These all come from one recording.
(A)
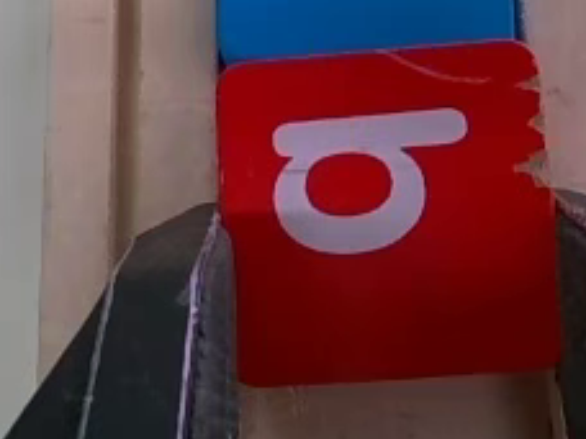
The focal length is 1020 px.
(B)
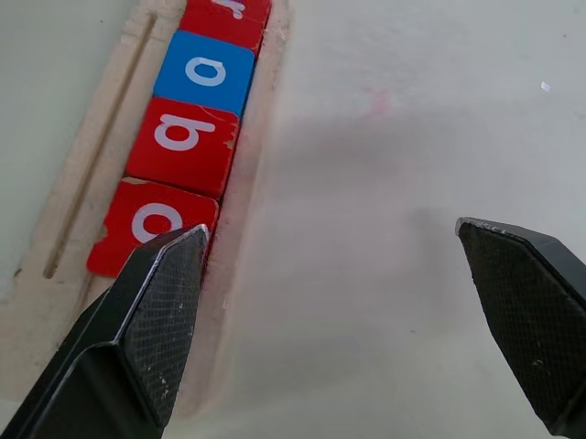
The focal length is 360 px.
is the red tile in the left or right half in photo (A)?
right

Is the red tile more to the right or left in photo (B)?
left

